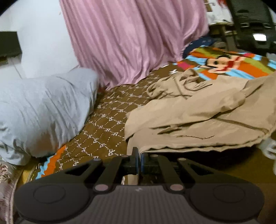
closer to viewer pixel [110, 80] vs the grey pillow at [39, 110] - the grey pillow at [39, 110]
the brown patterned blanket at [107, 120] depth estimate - 66.6 centimetres
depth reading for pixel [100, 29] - 102.5 centimetres
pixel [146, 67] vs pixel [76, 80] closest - pixel [76, 80]
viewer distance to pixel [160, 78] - 90.5 centimetres
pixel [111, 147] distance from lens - 46.0 centimetres
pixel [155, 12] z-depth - 102.2 centimetres
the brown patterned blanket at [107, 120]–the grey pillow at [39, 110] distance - 37.6 centimetres
